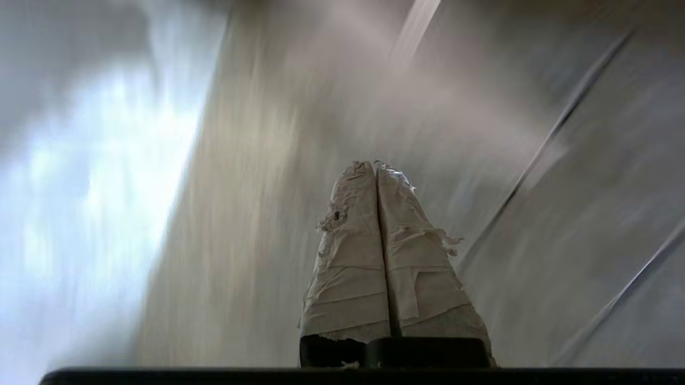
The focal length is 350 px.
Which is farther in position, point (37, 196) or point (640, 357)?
point (37, 196)

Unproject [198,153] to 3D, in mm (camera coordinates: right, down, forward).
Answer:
(-206, -57, 484)

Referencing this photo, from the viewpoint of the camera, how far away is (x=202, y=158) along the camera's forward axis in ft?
1.594

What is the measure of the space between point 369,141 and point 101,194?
0.335 metres

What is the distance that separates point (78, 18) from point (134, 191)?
8.28 inches

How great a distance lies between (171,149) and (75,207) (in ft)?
0.419

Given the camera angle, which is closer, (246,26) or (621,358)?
(621,358)

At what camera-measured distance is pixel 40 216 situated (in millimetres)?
378

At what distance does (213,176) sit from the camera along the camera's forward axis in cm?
48.6

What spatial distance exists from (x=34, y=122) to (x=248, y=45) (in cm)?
22.9

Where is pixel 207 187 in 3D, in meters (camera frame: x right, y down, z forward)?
(-0.197, -0.009, 0.493)

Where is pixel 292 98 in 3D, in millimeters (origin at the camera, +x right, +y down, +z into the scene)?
(-60, -109, 394)

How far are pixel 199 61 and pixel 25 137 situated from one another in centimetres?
19.3

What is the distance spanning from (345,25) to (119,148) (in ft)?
0.986

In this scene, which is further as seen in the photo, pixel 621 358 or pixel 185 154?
pixel 185 154

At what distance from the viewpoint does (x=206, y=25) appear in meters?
0.405

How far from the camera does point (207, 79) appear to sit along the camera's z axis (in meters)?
0.443

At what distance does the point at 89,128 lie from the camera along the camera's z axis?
37.3cm

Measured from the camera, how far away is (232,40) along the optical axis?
1.371 feet

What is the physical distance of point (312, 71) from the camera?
0.371m

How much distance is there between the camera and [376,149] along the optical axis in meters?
0.343
